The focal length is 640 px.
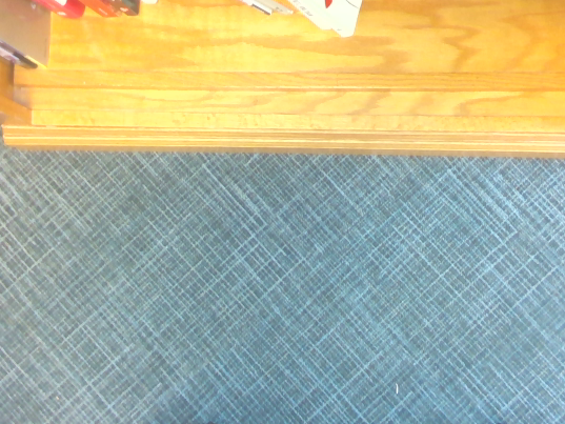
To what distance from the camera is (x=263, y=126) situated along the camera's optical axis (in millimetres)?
864

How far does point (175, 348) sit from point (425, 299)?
41.0 centimetres

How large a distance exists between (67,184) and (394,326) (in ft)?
1.898

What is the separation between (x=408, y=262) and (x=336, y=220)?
5.27 inches

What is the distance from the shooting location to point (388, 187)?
1.015 m

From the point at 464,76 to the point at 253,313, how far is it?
49.1cm

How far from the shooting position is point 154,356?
1039 mm

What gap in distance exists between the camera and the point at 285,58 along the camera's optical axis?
2.701ft

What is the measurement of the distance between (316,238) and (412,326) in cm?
20.8

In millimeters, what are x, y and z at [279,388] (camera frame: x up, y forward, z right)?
(-282, 1027, -5)

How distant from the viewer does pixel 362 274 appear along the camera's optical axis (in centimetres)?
103.2

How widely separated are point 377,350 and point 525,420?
9.76 inches

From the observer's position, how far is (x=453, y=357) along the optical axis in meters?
1.019

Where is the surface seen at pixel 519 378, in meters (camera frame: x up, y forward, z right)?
(-0.260, 1.013, 0.369)

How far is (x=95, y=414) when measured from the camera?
1.037 metres

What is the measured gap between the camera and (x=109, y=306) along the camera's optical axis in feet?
3.428

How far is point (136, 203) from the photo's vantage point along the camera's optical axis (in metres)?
1.048

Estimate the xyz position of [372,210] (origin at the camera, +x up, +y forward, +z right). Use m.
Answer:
(0.002, 1.031, 0.146)
